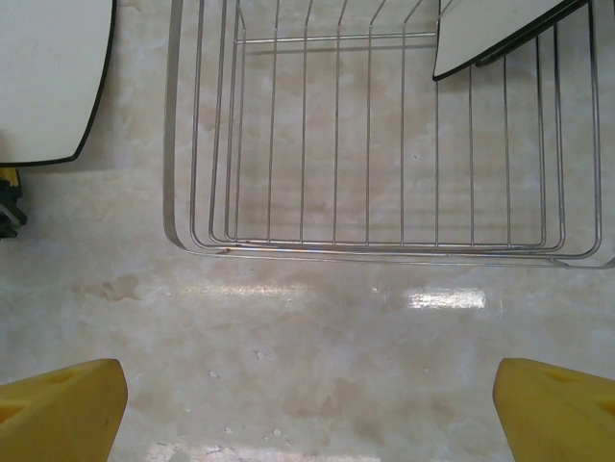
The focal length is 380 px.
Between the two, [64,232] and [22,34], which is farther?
[22,34]

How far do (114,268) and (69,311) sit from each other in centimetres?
6.7

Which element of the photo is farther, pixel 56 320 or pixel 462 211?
pixel 56 320

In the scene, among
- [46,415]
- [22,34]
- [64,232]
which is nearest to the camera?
[46,415]

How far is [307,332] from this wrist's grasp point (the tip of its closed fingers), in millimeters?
271

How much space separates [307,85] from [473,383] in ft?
1.06

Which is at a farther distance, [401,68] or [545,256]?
[401,68]

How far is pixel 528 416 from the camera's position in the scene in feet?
0.27

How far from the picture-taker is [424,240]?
35.2 cm

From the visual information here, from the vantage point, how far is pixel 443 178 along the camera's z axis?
35.5 cm

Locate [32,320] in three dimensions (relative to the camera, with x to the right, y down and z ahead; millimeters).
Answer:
(-292, 91, 396)

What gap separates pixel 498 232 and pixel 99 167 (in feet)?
1.34

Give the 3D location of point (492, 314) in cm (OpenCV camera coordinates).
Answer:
(16.7, 7.1, 34.0)

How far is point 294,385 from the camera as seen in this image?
0.36 m

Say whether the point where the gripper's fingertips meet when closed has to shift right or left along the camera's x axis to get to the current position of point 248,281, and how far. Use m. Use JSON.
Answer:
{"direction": "left", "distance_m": 0.059}

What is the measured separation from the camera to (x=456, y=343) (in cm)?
34.1

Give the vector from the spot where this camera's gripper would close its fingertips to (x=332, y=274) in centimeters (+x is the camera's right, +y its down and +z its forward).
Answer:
(2.3, 0.2, 26.7)

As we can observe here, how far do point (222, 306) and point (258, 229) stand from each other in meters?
0.08

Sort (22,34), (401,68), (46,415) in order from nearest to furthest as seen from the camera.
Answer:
(46,415), (401,68), (22,34)

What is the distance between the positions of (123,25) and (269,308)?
34.8cm

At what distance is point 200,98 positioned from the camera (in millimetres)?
394

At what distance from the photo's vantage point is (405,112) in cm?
36.5

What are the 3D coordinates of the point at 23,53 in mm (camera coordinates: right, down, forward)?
(-323, -206, 426)

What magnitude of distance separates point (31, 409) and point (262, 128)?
345mm

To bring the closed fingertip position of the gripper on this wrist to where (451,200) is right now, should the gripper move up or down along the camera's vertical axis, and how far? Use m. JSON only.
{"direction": "up", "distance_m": 0.067}

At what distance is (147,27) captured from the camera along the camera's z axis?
40.9cm

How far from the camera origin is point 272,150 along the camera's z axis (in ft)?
1.24
